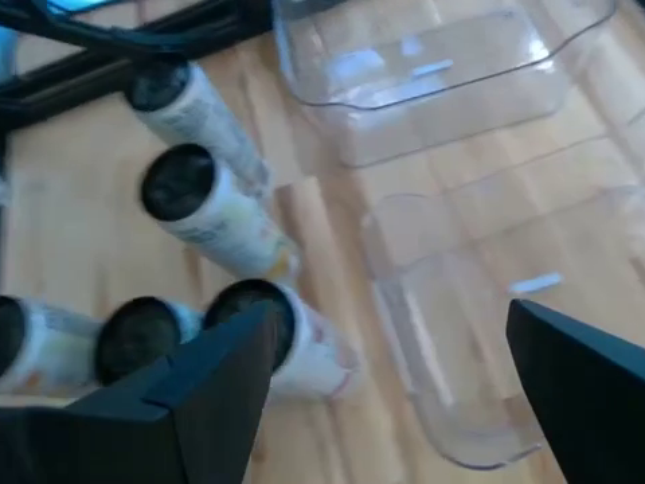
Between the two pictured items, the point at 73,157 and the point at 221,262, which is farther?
the point at 73,157

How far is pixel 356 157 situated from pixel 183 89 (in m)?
0.182

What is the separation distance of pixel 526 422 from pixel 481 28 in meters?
0.390

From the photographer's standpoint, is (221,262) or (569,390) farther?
(221,262)

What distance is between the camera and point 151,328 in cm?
24.0

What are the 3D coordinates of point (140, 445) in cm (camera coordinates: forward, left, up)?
(5.2, 2.1, -2.4)

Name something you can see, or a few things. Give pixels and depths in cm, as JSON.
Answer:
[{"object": "bin", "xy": [469, 323], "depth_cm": 34.3}]

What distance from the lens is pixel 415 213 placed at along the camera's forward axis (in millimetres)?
393

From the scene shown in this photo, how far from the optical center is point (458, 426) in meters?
0.317

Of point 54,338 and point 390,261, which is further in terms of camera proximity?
point 390,261

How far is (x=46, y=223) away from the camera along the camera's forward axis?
0.509 metres

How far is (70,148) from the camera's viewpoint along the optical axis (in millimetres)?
547

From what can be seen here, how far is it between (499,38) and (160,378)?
488 millimetres

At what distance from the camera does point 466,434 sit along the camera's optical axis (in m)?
0.313

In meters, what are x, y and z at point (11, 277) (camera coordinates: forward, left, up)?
(0.491, 0.333, -0.038)

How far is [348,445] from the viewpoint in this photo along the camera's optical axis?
0.333 m

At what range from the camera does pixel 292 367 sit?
222mm

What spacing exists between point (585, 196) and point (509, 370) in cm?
16.3
